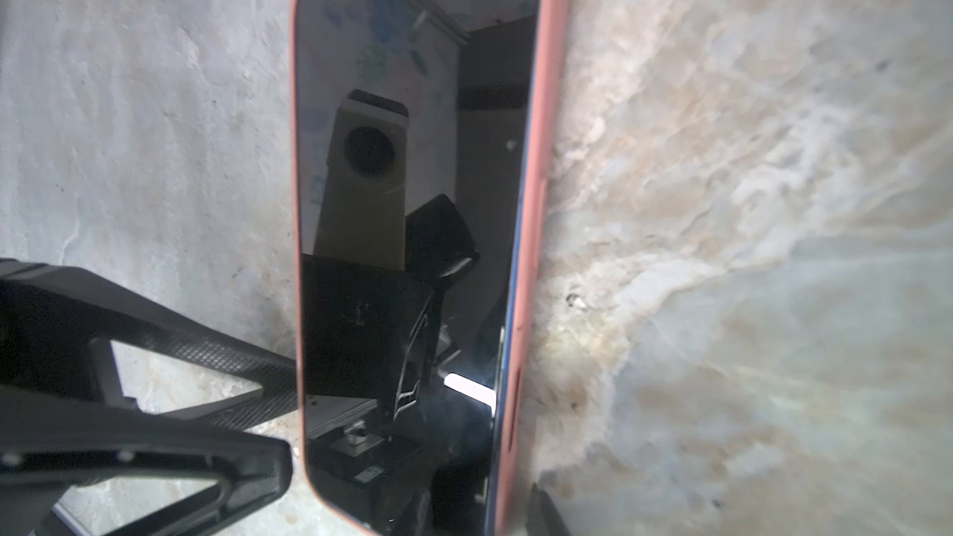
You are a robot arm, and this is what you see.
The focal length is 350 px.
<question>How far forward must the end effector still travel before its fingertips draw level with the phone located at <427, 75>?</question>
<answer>3.3 centimetres more.</answer>
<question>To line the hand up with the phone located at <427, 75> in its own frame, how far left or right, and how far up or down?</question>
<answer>Shift 1.1 centimetres to the left and 9.5 centimetres up.</answer>
